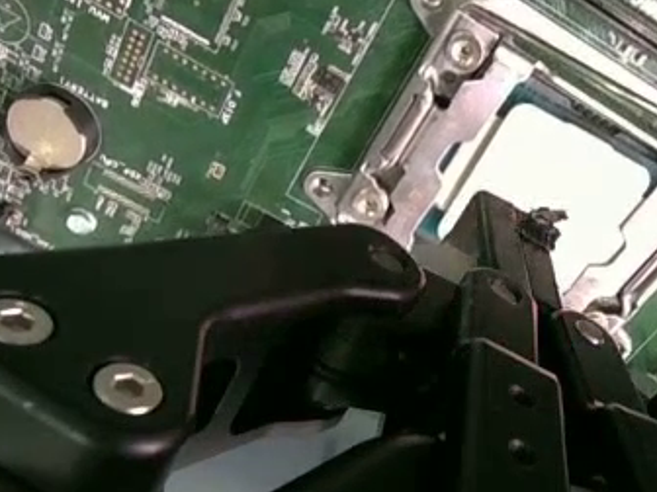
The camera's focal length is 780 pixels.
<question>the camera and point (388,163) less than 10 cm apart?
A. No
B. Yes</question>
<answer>A</answer>
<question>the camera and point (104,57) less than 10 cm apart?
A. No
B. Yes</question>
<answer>A</answer>
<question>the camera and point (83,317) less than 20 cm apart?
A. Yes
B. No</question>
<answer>A</answer>
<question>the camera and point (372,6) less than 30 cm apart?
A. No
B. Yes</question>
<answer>B</answer>
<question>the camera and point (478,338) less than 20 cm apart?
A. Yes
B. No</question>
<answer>A</answer>
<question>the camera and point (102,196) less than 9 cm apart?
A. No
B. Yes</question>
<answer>A</answer>
